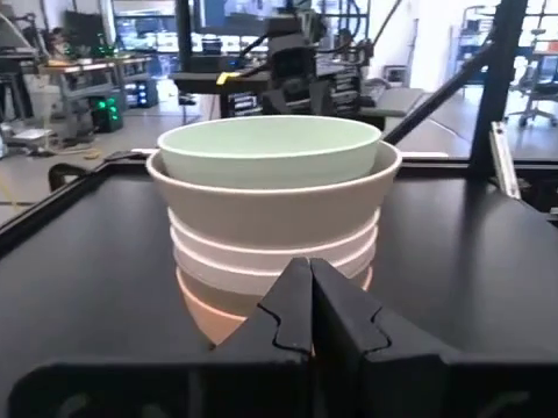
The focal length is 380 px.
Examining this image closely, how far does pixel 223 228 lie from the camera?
0.210 meters

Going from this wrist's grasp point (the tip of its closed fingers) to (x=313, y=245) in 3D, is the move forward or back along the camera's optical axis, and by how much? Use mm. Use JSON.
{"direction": "forward", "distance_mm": 105}

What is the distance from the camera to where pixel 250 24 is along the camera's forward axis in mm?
1254

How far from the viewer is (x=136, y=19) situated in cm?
506.0

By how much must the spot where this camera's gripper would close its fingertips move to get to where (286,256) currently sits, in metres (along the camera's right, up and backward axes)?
(-0.005, -0.006, -0.103)

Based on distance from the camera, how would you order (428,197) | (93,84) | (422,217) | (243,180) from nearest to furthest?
(243,180), (422,217), (428,197), (93,84)

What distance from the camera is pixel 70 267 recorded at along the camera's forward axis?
17.14 inches

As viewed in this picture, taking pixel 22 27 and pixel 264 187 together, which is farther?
pixel 22 27

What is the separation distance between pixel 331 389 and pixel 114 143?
4971 mm

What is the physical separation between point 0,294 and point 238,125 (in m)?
0.315

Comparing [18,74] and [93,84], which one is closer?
[18,74]

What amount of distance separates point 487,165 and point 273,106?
0.478 metres

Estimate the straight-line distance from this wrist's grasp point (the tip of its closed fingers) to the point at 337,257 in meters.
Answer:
0.115

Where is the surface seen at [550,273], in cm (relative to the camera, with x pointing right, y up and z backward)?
(30.5, -7.3, -42.1)

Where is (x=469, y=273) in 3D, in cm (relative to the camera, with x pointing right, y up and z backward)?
(21.4, -7.3, -42.2)

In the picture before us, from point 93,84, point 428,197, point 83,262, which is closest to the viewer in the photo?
point 83,262

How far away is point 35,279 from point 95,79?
554.9cm

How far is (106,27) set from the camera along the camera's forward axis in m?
4.799

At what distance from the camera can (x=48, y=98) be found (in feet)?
14.963

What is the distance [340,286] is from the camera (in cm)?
8.5

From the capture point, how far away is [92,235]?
513 millimetres

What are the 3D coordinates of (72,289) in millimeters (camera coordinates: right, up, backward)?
(-221, -87, -397)

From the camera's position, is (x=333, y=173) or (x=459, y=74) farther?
(x=459, y=74)

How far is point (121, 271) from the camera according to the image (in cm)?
43.0

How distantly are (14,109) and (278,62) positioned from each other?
207.99 inches

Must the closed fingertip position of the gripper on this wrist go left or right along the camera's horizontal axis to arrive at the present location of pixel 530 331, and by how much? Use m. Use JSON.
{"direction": "right", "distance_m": 0.217}

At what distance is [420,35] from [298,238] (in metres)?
4.539
